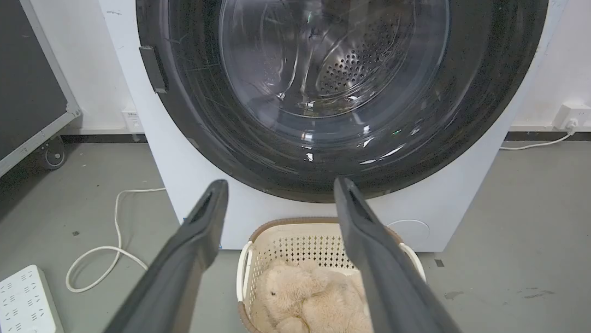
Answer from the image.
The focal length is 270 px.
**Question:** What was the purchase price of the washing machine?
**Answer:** The purchase price cannot be determined from the photo.

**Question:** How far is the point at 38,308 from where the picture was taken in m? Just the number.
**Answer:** 0.524

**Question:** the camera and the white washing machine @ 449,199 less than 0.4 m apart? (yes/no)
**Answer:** No.

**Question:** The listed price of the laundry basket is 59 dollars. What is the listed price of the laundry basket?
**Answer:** 59 dollars

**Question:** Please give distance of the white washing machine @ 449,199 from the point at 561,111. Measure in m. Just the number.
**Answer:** 0.875

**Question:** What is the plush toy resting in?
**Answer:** The plush toy is resting in a basket.

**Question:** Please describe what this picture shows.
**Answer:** The picture shows a front-loading washing machine with a basket holding a fluffy beige plush toy in front of it, with two dark gripper fingers in the foreground and a white power strip on the grey floor.

